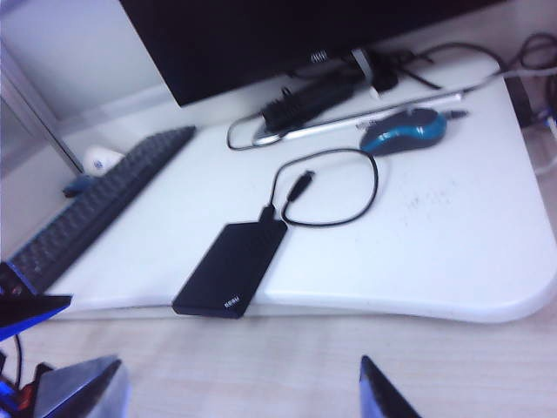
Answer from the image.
If your eyes travel up the frame, which of the portable hard drive or the monitor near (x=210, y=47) is the final one they meet?
A. the monitor
B. the portable hard drive
A

Would pulling the portable hard drive toward the blue-and-black mouse mean dragging it to the right in the image?
A. yes
B. no
A

If a hook dragged the blue-and-black mouse horizontally until it reached the nearer side edge of the picture, would it move right or left?
A. left
B. right
B

If I poke the keyboard near (x=50, y=252) on its right side, will it slide toward the centre of the photo?
A. yes
B. no
B

